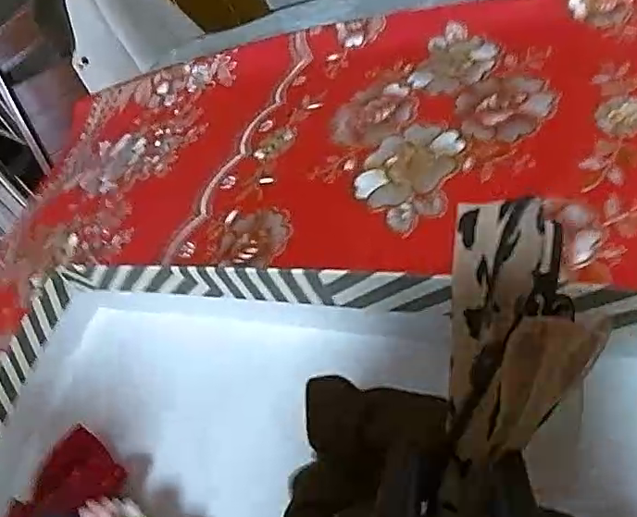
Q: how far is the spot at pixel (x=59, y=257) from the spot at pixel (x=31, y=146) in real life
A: 87.2cm.
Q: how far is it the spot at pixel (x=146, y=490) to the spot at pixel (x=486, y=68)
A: 27.6cm.
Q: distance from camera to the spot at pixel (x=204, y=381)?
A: 23.5cm.
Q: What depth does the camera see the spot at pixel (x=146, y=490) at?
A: 21.4cm.
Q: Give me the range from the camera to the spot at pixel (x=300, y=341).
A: 22.2cm.
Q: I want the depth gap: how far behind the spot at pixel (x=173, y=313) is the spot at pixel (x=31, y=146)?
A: 84.4cm.
